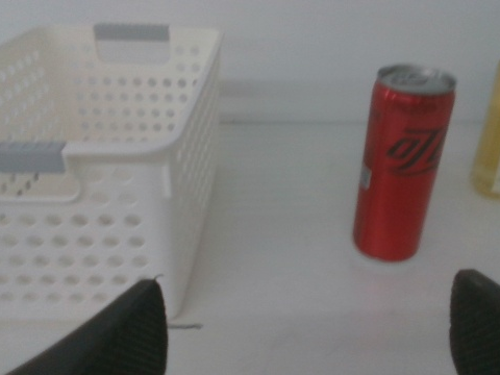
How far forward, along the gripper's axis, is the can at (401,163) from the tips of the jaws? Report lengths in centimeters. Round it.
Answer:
22 cm.
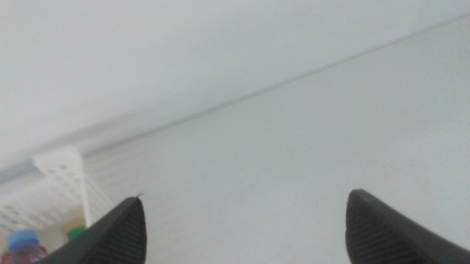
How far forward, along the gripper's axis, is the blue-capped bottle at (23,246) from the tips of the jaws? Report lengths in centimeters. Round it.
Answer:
22 cm.
